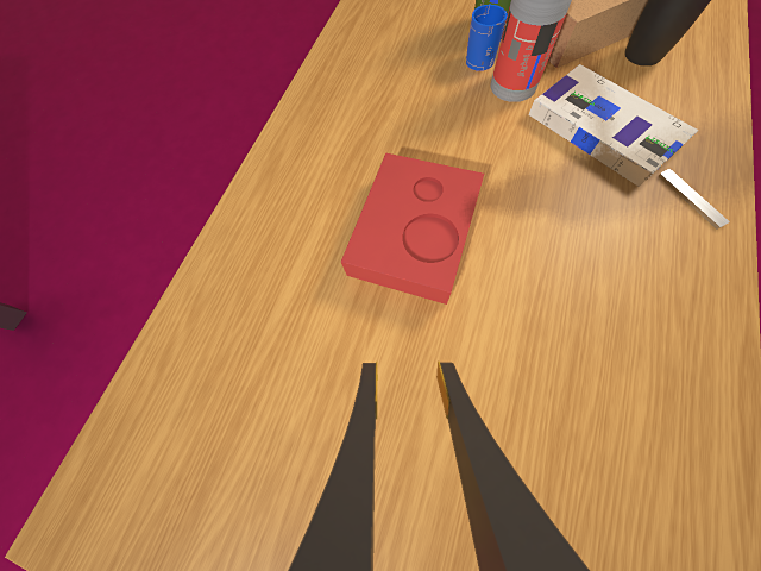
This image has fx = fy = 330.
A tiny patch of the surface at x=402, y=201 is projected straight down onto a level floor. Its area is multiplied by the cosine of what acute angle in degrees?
0
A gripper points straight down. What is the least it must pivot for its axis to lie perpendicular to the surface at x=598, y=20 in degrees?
89
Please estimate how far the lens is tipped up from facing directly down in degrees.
22
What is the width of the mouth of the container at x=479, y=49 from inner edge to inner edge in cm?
3
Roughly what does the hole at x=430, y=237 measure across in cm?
5
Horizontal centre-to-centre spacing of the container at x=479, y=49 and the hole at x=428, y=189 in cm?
23
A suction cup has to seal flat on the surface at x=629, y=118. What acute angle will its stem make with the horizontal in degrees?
90
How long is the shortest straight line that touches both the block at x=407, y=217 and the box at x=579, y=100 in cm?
12
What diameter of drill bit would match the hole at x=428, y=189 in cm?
3
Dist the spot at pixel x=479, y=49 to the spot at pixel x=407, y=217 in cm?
25
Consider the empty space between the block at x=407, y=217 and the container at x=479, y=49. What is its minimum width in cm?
18
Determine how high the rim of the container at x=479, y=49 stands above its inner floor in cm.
5
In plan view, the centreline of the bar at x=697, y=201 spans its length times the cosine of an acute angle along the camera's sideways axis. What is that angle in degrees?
62
